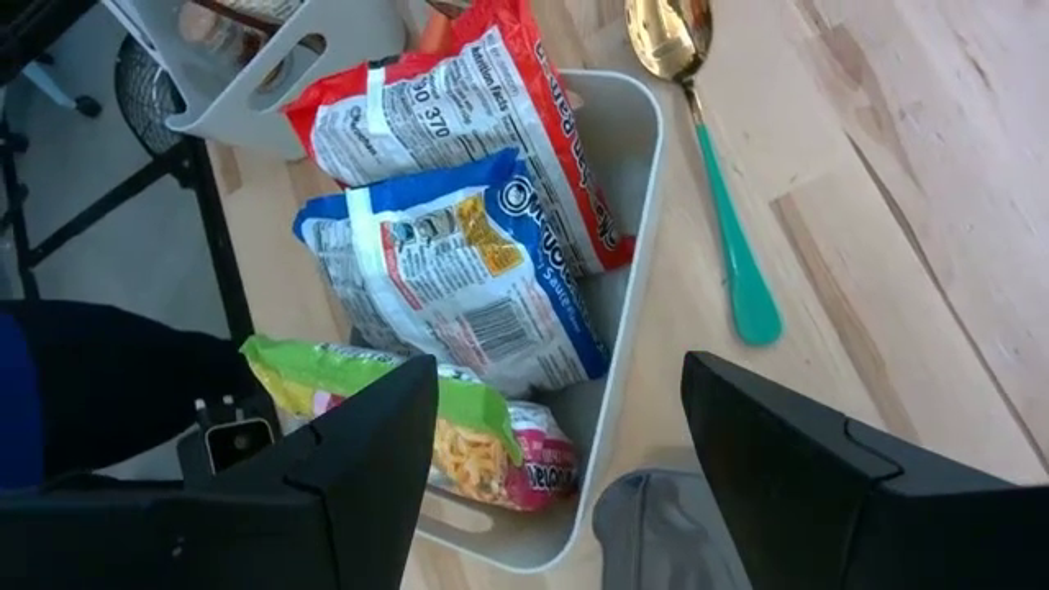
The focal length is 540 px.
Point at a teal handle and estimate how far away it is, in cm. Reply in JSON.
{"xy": [756, 313], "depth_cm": 25.2}
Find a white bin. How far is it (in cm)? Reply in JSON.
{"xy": [526, 541], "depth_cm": 21.0}
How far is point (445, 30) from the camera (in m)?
0.33
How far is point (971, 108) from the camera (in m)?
0.23
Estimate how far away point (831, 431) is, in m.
0.07
